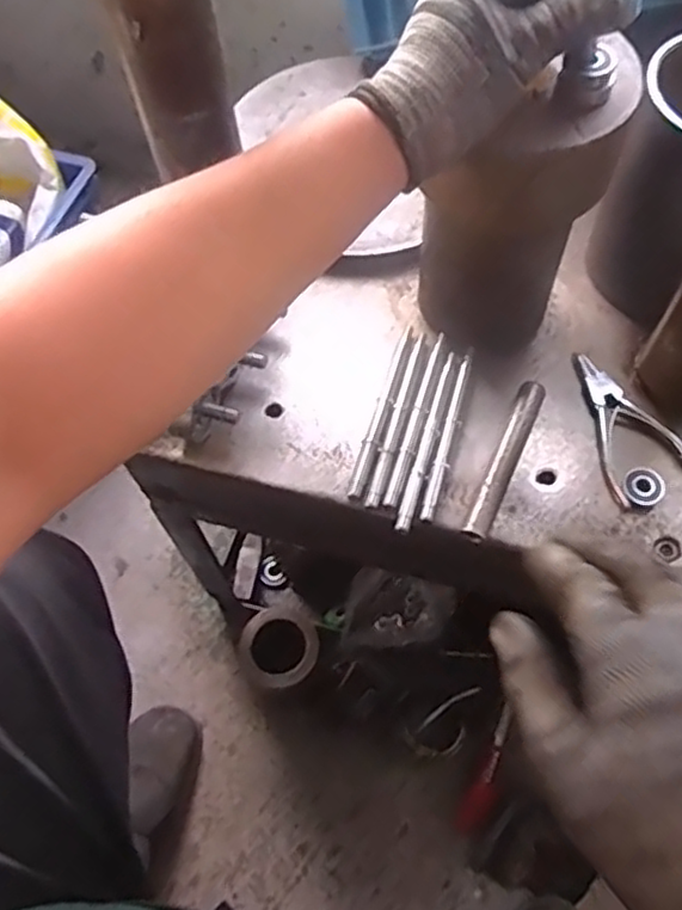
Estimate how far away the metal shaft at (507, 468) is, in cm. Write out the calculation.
Endpoints: (537, 382), (473, 537)
Actual span ~ 13.0 cm
Span in pixels = sqrt((537 - 473)**2 + (537 - 382)**2) = 168 px
Focal length ~ 750 px
Distance = focal length * actual span / span in pixels = 750 * 13.0 / 168 = 58.0 cm
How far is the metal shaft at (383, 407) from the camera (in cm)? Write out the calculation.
Endpoints: (413, 327), (353, 502)
Actual span ~ 14.9 cm
Span in pixels = sqrt((413 - 353)**2 + (502 - 327)**2) = 185 px
Distance = focal length * actual span / span in pixels = 750 * 14.9 / 185 = 60.4 cm
